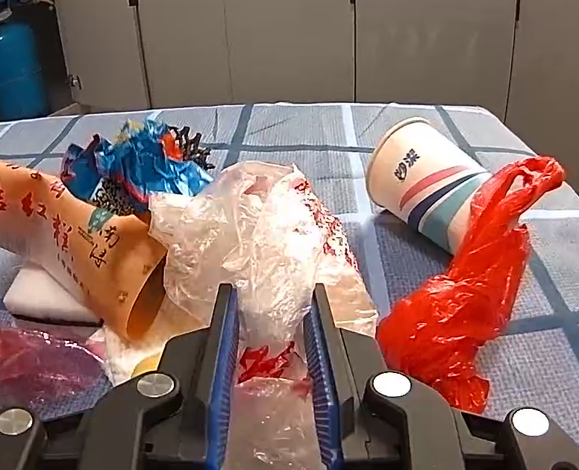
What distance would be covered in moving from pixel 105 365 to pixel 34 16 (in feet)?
6.542

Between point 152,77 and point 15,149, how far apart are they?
123.8cm

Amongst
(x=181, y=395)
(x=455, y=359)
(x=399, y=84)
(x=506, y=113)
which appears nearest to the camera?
(x=181, y=395)

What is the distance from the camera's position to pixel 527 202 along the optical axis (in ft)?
0.644

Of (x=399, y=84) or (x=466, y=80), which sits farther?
(x=399, y=84)

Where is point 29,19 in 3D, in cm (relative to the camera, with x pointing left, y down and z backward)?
(112.1, -90.5, -159.6)

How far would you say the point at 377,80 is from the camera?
1.190 m

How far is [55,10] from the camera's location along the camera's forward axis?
159.8 cm

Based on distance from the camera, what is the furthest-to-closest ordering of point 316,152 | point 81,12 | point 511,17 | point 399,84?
point 81,12
point 399,84
point 511,17
point 316,152

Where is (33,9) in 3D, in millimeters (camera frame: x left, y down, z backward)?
(1111, -955, -1594)

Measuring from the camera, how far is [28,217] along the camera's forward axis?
213 millimetres

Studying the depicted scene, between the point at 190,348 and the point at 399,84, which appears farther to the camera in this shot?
the point at 399,84

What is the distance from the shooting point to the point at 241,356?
0.120m

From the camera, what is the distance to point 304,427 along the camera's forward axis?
117 millimetres

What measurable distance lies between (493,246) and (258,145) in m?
0.263

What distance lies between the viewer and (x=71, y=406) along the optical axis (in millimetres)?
194

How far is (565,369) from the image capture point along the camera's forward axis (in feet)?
0.647

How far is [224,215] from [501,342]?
0.555 ft

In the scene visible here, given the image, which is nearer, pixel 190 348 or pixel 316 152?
pixel 190 348

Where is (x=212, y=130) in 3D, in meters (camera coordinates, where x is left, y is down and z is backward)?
(0.076, -0.102, -0.440)

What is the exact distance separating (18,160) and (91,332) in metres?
0.299

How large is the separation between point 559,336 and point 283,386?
0.178 meters

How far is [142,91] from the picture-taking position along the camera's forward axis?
5.328 ft
